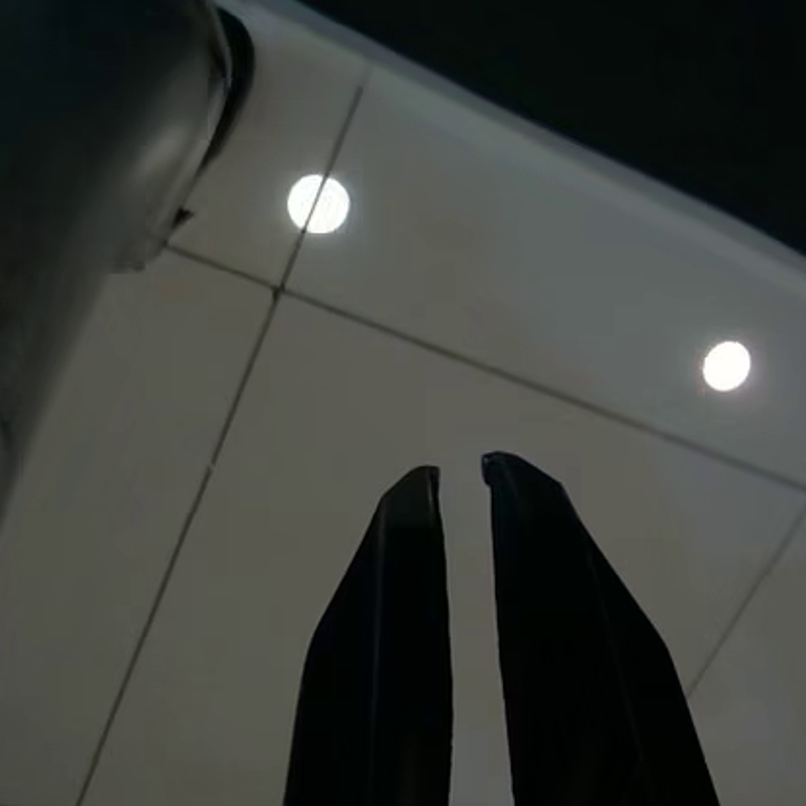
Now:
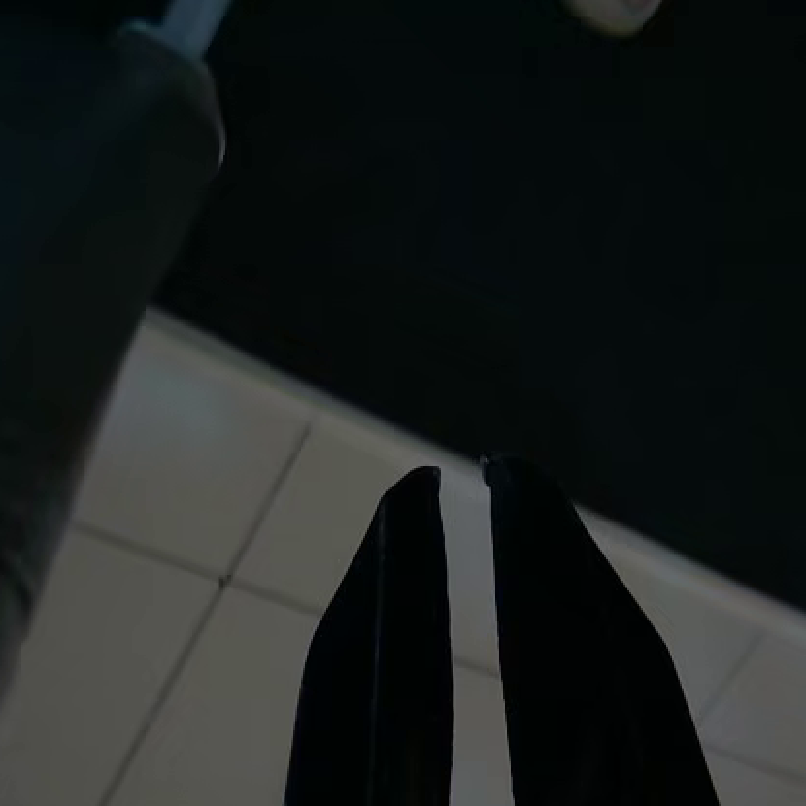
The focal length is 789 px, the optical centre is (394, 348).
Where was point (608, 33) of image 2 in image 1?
out of view
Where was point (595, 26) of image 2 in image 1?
out of view
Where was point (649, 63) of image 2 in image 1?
out of view
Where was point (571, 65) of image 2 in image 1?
out of view
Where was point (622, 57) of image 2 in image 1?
out of view
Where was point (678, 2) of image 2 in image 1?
out of view
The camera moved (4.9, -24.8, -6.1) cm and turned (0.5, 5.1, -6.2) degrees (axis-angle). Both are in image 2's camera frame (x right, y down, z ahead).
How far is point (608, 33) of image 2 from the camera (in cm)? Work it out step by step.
In image 1: out of view, so can't triangulate
Estimated depth ≈ 50.3 cm
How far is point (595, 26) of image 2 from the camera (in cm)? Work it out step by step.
In image 1: out of view, so can't triangulate
Estimated depth ≈ 49.9 cm
